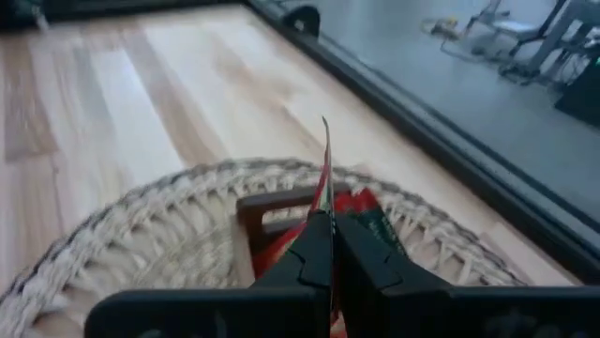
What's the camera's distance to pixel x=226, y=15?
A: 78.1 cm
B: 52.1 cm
B: 52.1 cm
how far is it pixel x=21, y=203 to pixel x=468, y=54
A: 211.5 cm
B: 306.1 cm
B: 306.1 cm
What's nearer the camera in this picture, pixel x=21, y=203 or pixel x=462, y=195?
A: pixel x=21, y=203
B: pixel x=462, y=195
A: pixel x=21, y=203
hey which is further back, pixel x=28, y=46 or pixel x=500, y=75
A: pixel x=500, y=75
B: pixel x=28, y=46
A: pixel x=500, y=75
